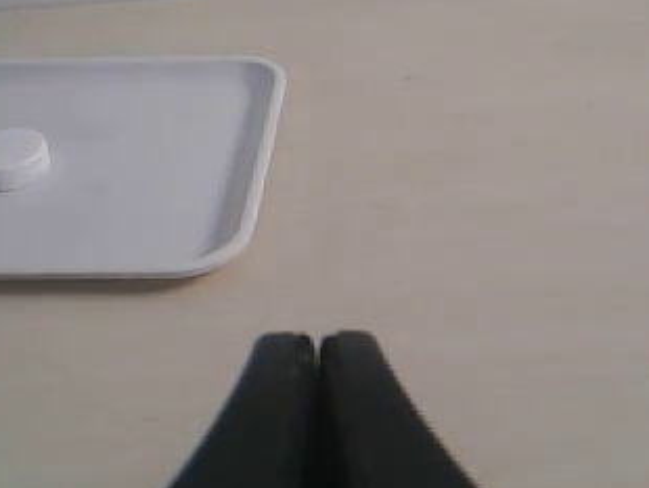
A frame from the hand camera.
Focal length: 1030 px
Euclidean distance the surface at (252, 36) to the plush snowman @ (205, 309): not in the image
farther item, the surface at (371, 214) vs the surface at (524, 426): the surface at (371, 214)
the small round white plastic cap distance to camera: 505 mm
the surface at (490, 256) distance to camera: 441 mm
flat white plastic tray position in the image: (164, 164)
